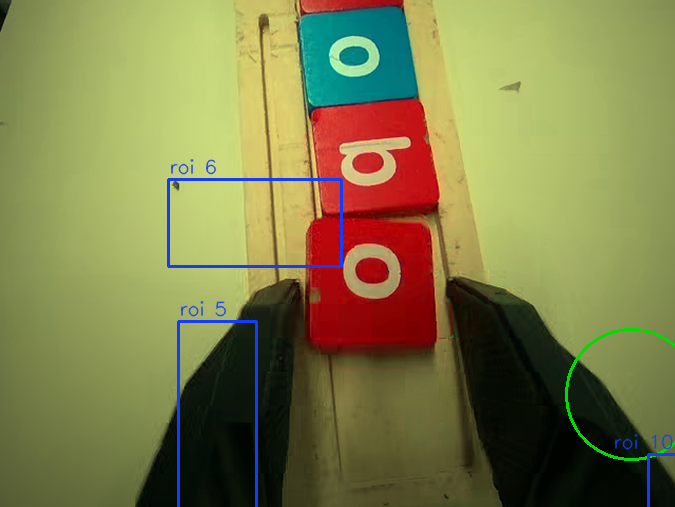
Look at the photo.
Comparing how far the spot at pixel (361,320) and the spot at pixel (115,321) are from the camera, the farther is the spot at pixel (115,321).
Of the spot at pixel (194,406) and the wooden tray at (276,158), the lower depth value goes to the spot at pixel (194,406).
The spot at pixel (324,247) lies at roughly 9.6 centimetres from the camera.
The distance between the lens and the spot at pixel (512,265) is 11.2 centimetres.
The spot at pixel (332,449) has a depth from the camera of 9.5 centimetres.
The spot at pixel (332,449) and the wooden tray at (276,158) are 7.4 centimetres apart.
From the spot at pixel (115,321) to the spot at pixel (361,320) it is 6.9 centimetres.
